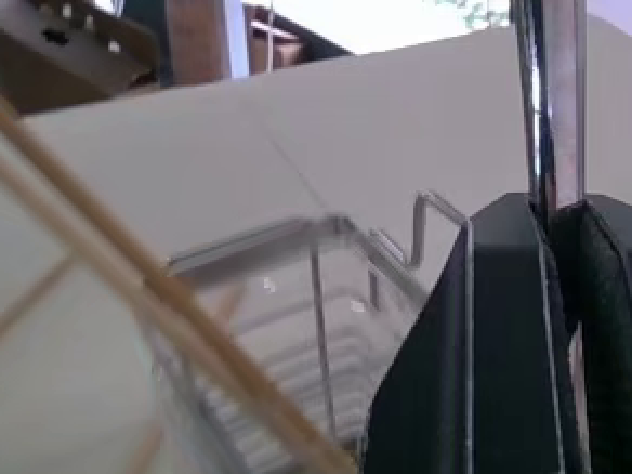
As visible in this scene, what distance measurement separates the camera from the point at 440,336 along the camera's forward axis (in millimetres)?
70

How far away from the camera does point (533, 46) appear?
86mm

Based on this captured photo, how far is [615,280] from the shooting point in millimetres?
74

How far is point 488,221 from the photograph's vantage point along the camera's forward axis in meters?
0.082

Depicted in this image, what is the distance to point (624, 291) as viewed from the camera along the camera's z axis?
7.2 centimetres

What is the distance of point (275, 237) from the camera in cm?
29.9

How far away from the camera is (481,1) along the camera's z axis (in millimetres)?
1286

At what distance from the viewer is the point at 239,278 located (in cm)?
29.6

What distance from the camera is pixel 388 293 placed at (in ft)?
0.999
